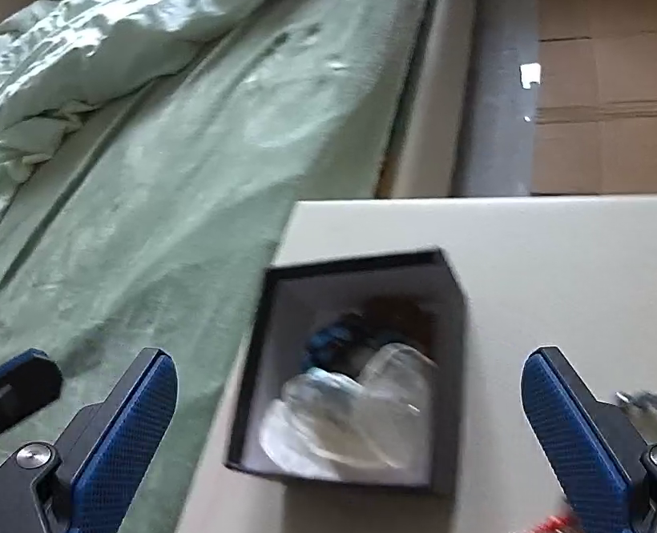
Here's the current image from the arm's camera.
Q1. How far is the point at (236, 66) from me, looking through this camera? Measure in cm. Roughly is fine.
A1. 57 centimetres

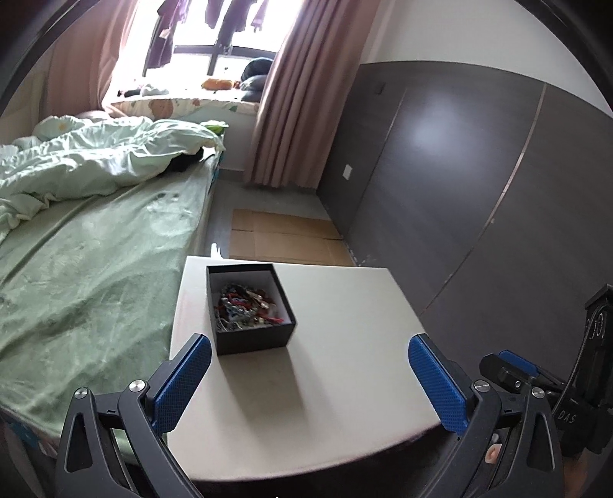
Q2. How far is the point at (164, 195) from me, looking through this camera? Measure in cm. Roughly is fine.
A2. 55 centimetres

